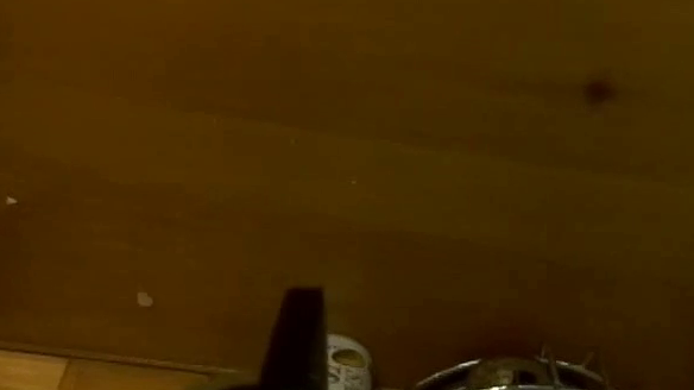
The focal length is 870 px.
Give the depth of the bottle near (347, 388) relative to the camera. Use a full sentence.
Along the camera's viewing axis, the bottle near (347, 388) is 42.8 cm out.
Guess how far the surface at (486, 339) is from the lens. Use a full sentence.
Relative to the camera, the surface at (486, 339) sits at a depth of 43.7 cm.
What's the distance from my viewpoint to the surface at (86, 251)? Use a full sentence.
From the viewpoint of this photo, the surface at (86, 251) is 41.4 cm away.
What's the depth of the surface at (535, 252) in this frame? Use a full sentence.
The surface at (535, 252) lies at roughly 40.4 cm from the camera.
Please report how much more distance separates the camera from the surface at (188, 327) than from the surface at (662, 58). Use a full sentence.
The surface at (188, 327) sits deeper in the scene than the surface at (662, 58), by 9.3 cm.
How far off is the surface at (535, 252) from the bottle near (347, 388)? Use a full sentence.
Taking depth into account, the bottle near (347, 388) and the surface at (535, 252) are 11.4 cm apart.
